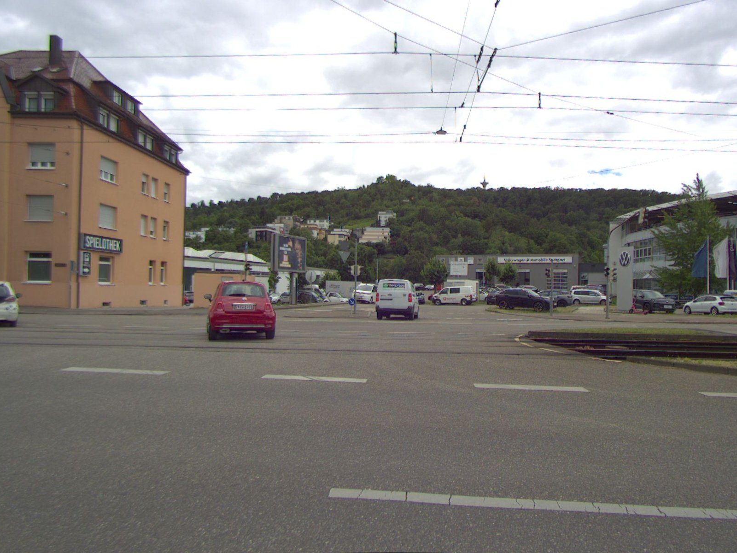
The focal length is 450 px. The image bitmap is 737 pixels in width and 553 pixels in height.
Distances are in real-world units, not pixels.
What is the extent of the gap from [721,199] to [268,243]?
58996mm

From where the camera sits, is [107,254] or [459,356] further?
[107,254]

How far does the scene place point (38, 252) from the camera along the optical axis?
98.4 ft

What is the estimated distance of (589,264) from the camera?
77.6 m

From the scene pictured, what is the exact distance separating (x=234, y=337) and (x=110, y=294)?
28.0 metres

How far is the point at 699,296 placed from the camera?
32.0m

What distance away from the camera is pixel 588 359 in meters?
7.74

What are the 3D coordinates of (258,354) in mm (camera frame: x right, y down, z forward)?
(-1840, 1259, 7751)

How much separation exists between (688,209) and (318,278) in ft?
148

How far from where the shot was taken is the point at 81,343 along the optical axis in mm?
8649

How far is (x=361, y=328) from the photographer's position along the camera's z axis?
14033mm

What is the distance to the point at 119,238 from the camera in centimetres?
3480

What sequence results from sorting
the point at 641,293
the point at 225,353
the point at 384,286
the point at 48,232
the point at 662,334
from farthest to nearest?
1. the point at 641,293
2. the point at 48,232
3. the point at 384,286
4. the point at 662,334
5. the point at 225,353

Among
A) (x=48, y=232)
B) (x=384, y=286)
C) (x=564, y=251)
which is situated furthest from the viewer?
(x=564, y=251)

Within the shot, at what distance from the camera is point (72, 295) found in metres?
30.2

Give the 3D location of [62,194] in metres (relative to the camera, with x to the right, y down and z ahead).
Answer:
(-19.01, -4.92, 29.59)

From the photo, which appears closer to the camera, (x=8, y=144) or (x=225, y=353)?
(x=225, y=353)

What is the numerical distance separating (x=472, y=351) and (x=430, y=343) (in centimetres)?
127

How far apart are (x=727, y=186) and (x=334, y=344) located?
2352 inches

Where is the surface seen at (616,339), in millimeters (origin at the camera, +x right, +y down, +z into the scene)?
(6656, 1635, 11752)

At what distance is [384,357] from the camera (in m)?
7.76

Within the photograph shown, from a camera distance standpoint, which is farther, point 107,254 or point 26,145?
point 107,254

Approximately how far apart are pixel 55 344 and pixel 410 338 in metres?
6.88
